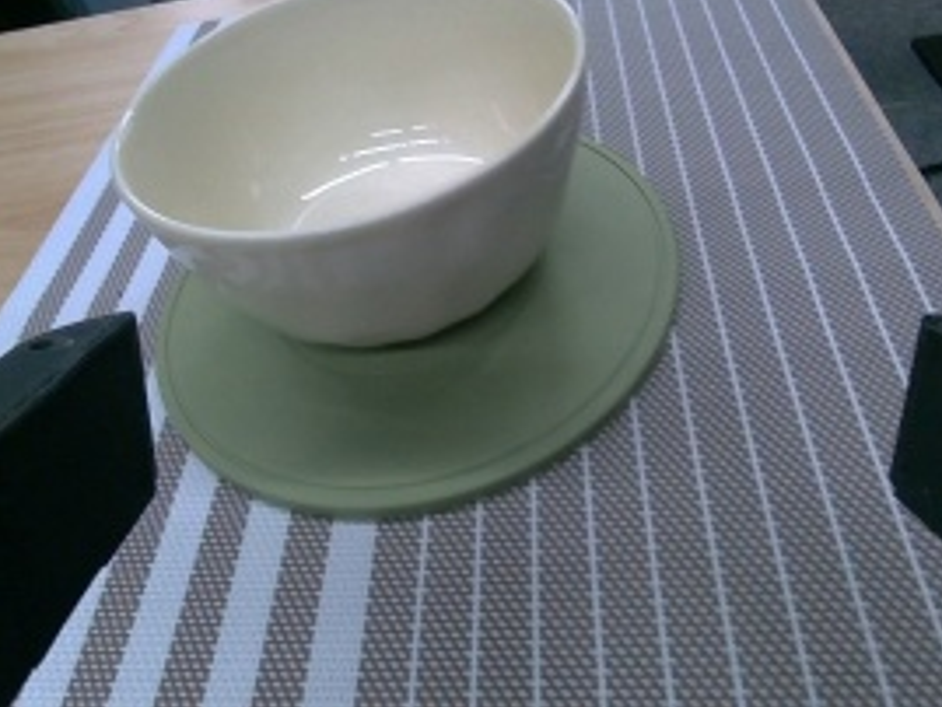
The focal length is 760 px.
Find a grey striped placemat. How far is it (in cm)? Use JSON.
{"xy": [772, 540], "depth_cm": 16.1}
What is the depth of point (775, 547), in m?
0.160
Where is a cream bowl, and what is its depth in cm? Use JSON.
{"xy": [355, 148], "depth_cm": 25.4}
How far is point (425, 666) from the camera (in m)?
0.157
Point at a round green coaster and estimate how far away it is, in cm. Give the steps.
Pixel: (453, 397)
Opposite edges: (188, 436), (676, 272)
Size in pixels = sqrt((676 - 188)^2 + (436 - 272)^2) = 515 px
Actual size ≈ 14.1 cm
Depth = focal length * actual size / size in pixels = 760 * 14.1 / 515 = 20.8 cm
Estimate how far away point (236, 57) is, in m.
0.230
